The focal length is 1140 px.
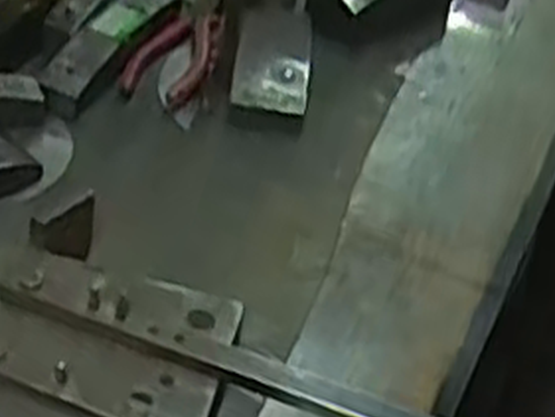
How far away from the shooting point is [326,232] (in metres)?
0.68

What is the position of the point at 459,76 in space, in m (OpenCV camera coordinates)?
(0.135, -0.099, 0.871)

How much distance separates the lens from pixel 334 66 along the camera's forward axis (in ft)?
2.65

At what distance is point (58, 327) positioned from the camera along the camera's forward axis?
0.55 m

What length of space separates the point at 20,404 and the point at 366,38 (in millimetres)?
449

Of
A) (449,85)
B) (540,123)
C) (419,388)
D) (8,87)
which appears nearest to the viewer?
(419,388)

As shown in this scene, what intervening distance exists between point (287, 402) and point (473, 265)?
20.7 centimetres

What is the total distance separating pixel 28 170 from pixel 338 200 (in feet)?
0.62

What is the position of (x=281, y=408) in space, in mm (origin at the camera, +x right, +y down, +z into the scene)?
(2, 98, 560)

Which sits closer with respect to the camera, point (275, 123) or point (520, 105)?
point (275, 123)

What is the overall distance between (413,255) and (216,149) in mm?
151

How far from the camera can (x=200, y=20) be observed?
0.84 metres

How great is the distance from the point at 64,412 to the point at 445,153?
363 mm

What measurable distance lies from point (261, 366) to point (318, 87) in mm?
276

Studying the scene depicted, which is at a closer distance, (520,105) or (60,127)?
(60,127)

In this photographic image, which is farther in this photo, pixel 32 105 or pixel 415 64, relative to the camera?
pixel 415 64

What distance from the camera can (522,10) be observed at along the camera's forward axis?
38.42 inches

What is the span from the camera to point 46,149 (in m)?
0.71

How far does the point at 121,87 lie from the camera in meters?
0.76

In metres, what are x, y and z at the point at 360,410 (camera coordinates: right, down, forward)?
(0.039, 0.096, 0.544)

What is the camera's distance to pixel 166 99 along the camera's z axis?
2.508ft

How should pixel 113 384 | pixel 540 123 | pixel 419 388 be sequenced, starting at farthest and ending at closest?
pixel 540 123
pixel 419 388
pixel 113 384

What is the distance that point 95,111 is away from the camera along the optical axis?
751 millimetres
